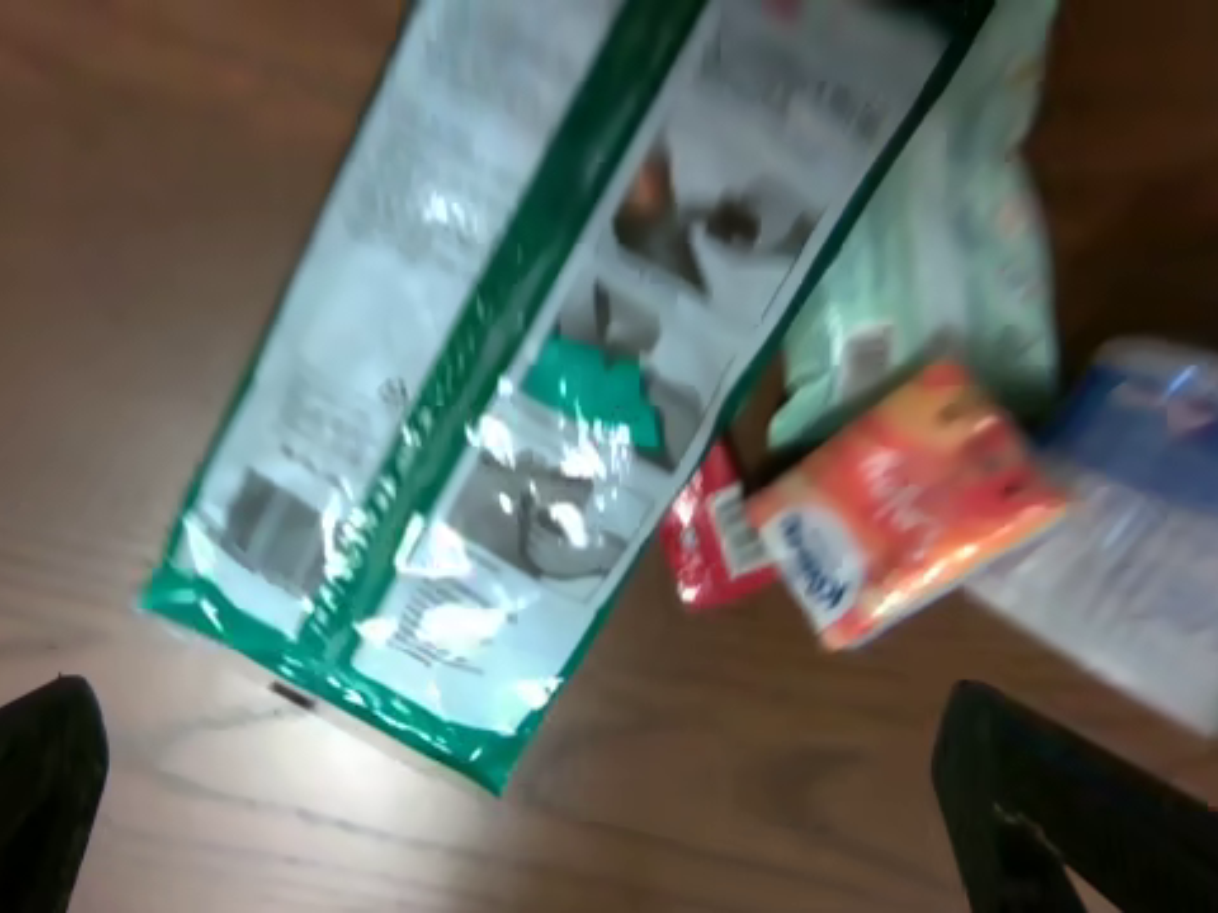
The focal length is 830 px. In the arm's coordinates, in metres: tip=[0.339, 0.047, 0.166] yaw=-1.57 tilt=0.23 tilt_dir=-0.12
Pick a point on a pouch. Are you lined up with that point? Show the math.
Pouch: pixel (518, 381)
Spot straight below the gripper: (499, 466)
Gap right in the image ≈ 0.005 m
Gap up in the image ≈ 0.025 m
Image right, in the arm's axes = (cos(yaw), sin(yaw)) = (cos(-1.57), sin(-1.57)) = (0.001, -1.000)
Image up, in the arm's axes = (-sin(yaw), cos(yaw)) = (1.000, 0.001)
Move = gap right · image right + gap up · image up = 0.005 · (0.001, -1.000) + 0.025 · (1.000, 0.001) = (0.025, -0.005) m
Target = tip + move = (0.339, 0.047) + (0.025, -0.005) = (0.364, 0.042) m
Distance to move = √(0.025² + (-0.005)²) = 0.025 m
Lined up (within 0.02 m)? 0.025 ≥ 0.02, so no
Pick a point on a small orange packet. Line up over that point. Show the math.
Small orange packet: pixel (886, 511)
Spot straight below the gripper: (499, 466)
Gap right in the image ≈ 0.107 m
Gap up in the image ≈ -0.009 m
Image right, in the arm's axes = (cos(yaw), sin(yaw)) = (cos(-1.57), sin(-1.57)) = (0.001, -1.000)
Image up, in the arm's axes = (-sin(yaw), cos(yaw)) = (1.000, 0.001)
Move = gap right · image right + gap up · image up = 0.107 · (0.001, -1.000) + (-0.009) · (1.000, 0.001) = (-0.009, -0.107) m
Target = tip + move = (0.339, 0.047) + (-0.009, -0.107) = (0.330, -0.060) m
Distance to move = √((-0.009)² + (-0.107)²) = 0.107 m
Lined up to begin with (within 0.02 m)? 0.107 ≥ 0.02, so no
